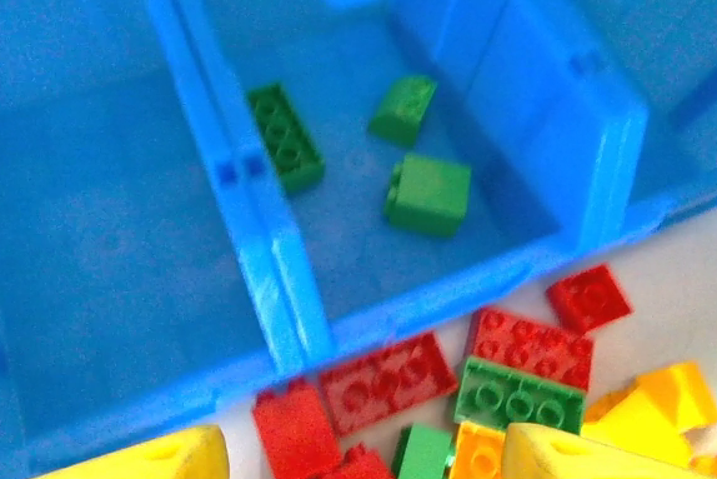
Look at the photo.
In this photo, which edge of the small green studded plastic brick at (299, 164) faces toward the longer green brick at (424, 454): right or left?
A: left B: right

B

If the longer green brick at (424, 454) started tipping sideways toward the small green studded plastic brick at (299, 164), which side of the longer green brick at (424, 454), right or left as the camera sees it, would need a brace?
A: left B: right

A

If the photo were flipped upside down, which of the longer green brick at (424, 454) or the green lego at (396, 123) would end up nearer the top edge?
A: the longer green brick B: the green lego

A

